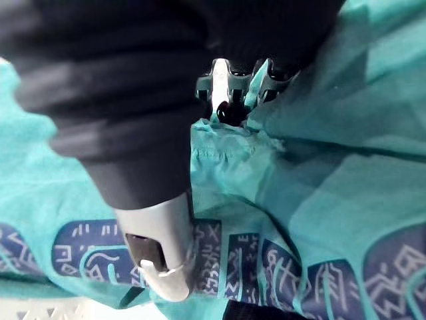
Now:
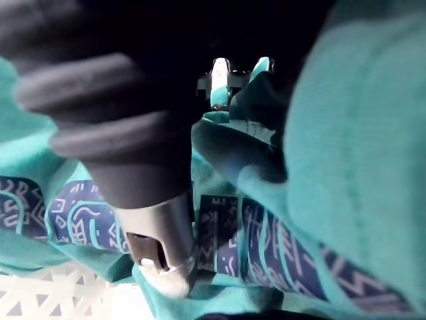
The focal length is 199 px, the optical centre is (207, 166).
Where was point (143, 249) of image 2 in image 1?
on the gripper
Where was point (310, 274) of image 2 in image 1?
on the gripper
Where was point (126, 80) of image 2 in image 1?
on the gripper
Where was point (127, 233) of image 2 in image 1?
on the gripper
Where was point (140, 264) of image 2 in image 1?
on the gripper
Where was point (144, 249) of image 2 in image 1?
on the gripper
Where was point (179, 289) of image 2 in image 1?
on the gripper
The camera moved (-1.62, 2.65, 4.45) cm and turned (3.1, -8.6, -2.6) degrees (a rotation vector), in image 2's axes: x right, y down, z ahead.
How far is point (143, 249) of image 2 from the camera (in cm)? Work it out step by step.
Same point in image 1: it moves with the camera, so can't triangulate
Depth ≈ 6.5 cm
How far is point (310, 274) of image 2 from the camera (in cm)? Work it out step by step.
Same point in image 1: it moves with the camera, so can't triangulate
Depth ≈ 6.5 cm
